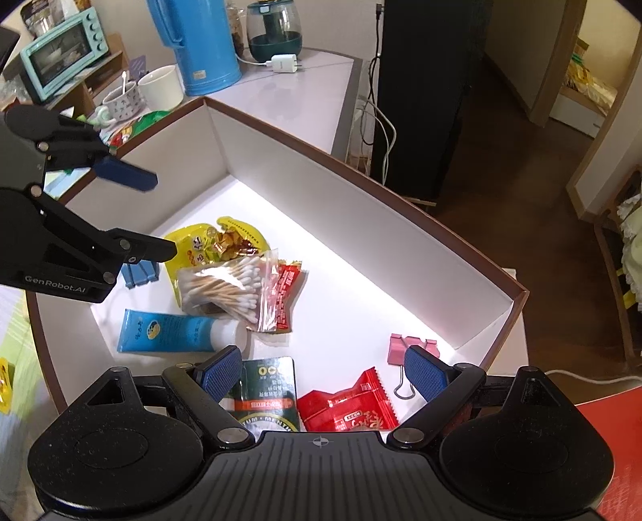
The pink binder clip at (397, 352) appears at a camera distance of 237 millimetres.
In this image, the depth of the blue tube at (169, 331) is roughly 241 millimetres.
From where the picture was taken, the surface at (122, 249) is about 138 millimetres away.
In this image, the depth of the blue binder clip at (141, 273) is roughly 281 millimetres.
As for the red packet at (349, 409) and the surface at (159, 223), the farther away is the surface at (159, 223).
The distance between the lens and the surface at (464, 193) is 1329 millimetres.
